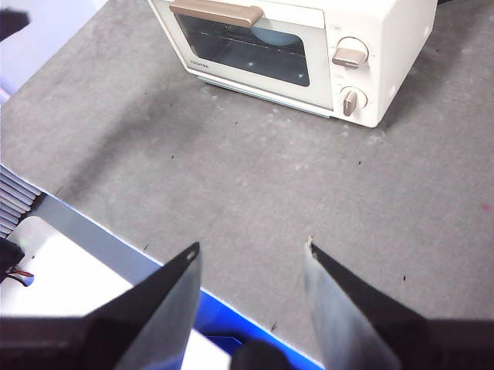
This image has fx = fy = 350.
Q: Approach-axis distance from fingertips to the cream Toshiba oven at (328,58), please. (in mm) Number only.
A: 325
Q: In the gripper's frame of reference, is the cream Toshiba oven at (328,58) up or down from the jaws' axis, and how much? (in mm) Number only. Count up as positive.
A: 62
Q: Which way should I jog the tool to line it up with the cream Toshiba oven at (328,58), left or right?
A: right
